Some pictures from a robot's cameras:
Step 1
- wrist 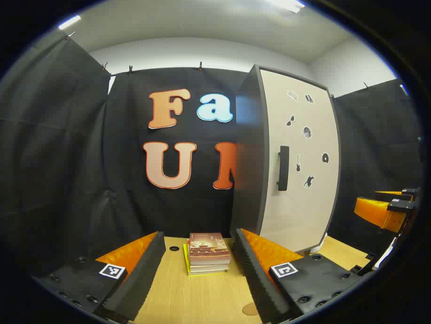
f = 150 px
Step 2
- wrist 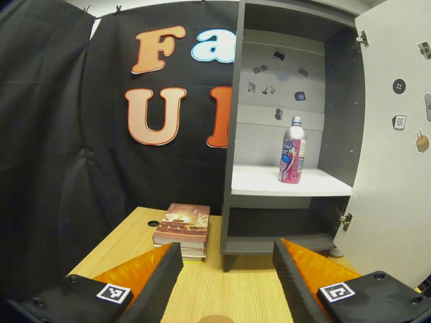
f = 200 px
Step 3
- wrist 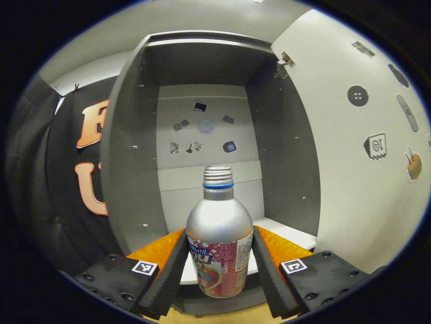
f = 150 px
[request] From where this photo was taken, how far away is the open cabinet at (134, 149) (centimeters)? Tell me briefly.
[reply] Approximately 25.5 cm.
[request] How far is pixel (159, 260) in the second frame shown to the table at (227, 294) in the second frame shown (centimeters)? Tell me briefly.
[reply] Somewhere around 49.7 cm.
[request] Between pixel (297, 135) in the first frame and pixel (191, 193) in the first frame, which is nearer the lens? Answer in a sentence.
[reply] Pixel (297, 135) in the first frame is closest.
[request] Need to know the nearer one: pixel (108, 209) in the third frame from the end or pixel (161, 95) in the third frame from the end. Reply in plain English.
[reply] Pixel (108, 209) in the third frame from the end, by the look of it.
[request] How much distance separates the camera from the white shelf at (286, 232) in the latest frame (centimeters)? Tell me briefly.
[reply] Around 32.8 cm.
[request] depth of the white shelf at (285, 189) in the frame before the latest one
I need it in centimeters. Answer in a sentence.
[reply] The depth is 47.4 cm.
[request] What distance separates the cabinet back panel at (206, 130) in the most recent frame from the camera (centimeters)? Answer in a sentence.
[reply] That's 52.1 cm.
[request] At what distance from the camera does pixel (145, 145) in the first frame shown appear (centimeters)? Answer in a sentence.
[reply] I'd estimate 88.2 cm.
